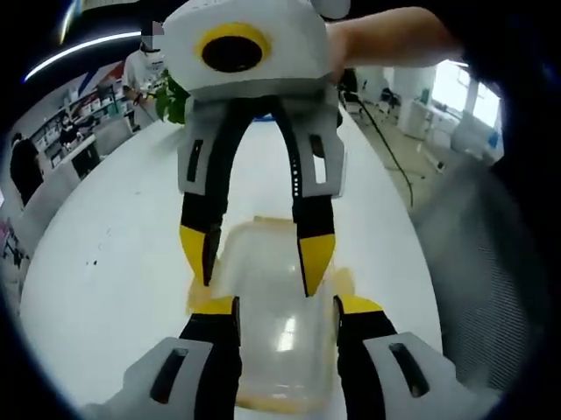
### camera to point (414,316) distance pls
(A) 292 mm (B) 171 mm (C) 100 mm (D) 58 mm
B

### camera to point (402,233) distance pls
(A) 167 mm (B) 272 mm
B

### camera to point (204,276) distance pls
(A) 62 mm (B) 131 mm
B

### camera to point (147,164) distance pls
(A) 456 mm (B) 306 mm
A

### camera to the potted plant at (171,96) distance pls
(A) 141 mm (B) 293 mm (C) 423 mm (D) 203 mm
C

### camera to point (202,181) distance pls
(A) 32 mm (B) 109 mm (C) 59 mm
B

